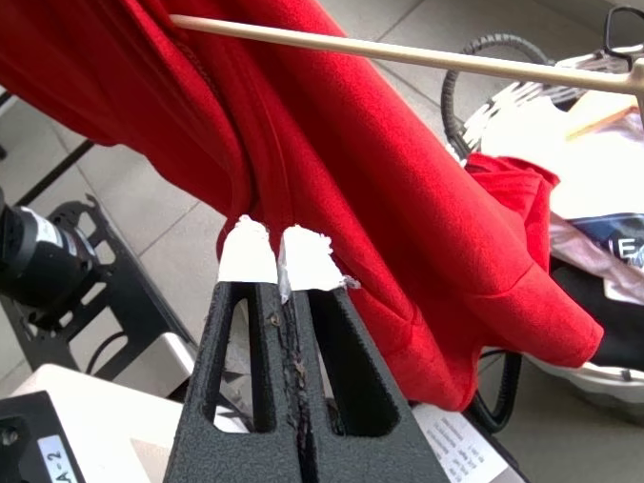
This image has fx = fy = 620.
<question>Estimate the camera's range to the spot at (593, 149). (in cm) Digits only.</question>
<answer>66.2</answer>
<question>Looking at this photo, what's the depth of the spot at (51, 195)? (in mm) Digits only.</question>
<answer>1419</answer>
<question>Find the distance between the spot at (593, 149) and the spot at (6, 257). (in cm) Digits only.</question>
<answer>57.8</answer>
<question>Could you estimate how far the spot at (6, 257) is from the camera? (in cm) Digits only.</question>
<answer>53.7</answer>
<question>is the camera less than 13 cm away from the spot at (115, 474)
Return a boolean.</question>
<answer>False</answer>
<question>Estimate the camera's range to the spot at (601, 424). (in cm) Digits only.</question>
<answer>84.5</answer>
